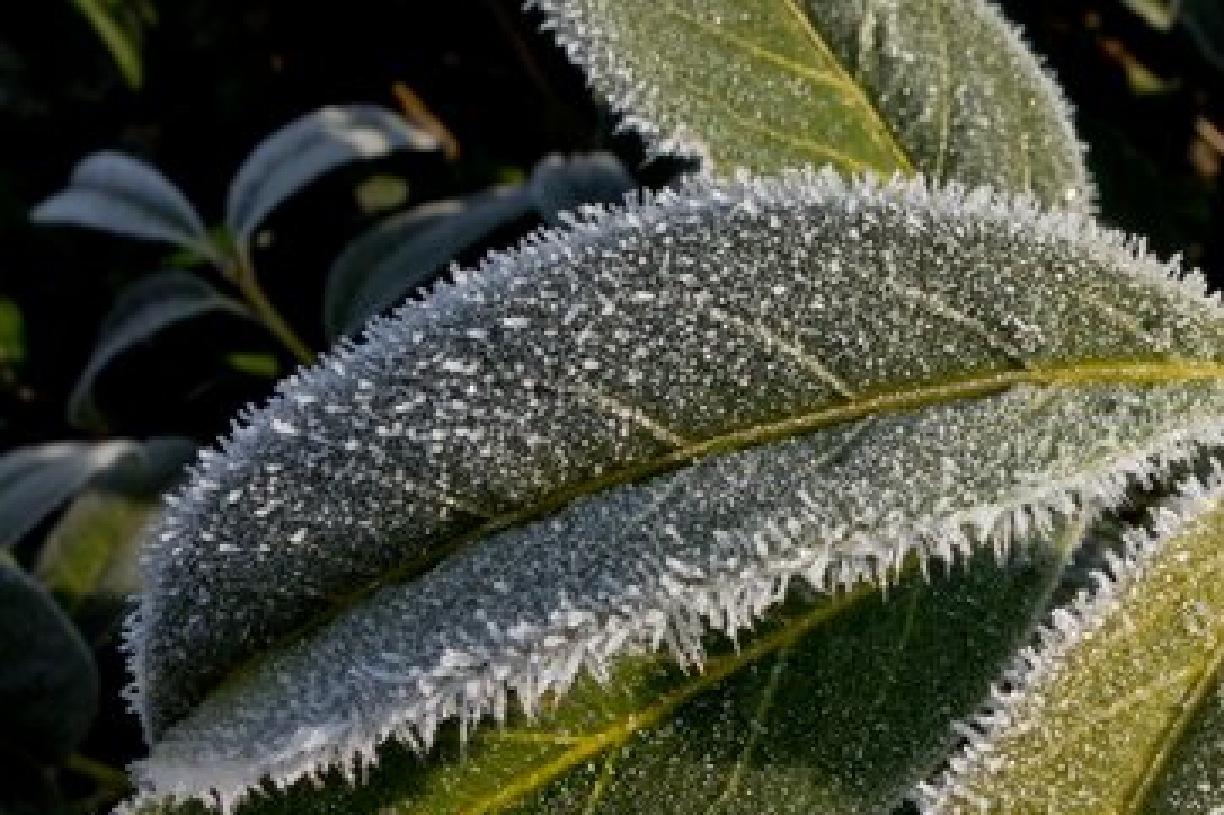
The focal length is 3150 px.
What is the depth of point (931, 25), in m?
0.277
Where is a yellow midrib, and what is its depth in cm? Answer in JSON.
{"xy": [796, 431], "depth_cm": 22.6}
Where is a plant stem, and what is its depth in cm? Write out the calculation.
Pixel: (268, 309)
Opposite edges: (234, 262), (306, 363)
Span in the image = √((306 - 234)² + (363 - 262)²) = 124 px
Physical span ≈ 1.5 cm
Depth = focal length × physical span / span in the image = 3150 × 1.5 / 124 = 38.1 cm
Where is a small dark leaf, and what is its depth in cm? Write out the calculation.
Pixel: (316, 157)
Opposite edges: (228, 201), (400, 116)
Span in the image = √((400 - 228)² + (201 - 116)²) = 192 px
Physical span ≈ 2.2 cm
Depth = focal length × physical span / span in the image = 3150 × 2.2 / 192 = 36.1 cm
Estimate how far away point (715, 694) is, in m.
0.247
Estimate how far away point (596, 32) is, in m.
0.263
